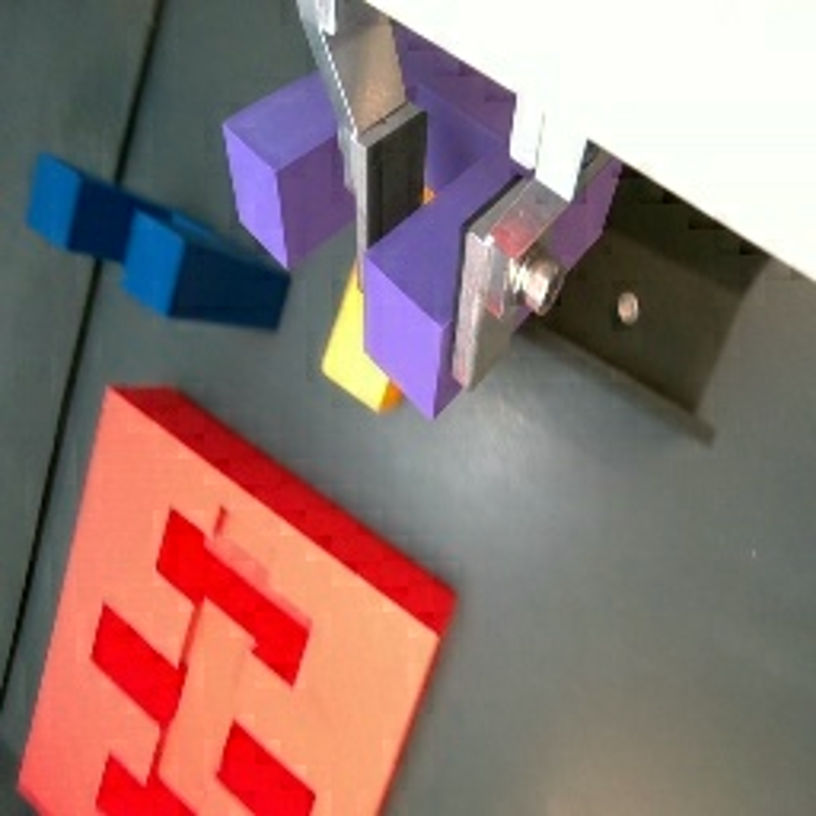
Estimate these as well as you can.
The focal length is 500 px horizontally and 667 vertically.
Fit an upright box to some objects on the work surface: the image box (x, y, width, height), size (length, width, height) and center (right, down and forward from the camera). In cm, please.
blue block: [124, 214, 166, 114]; [6.9, 3.3, 10.0]; [-12.1, -6.2, 28.8] cm

